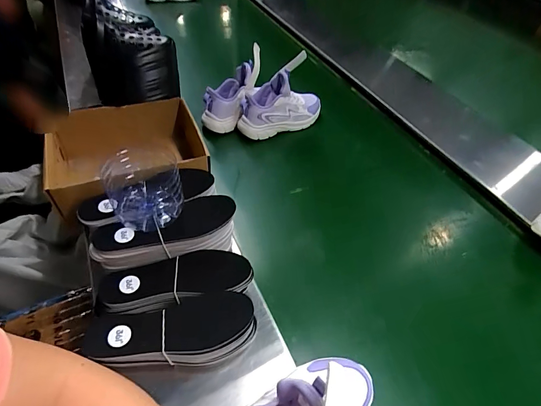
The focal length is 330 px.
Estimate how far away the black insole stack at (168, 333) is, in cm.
44.3
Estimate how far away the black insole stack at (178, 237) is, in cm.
52.4
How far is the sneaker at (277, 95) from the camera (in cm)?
84.1
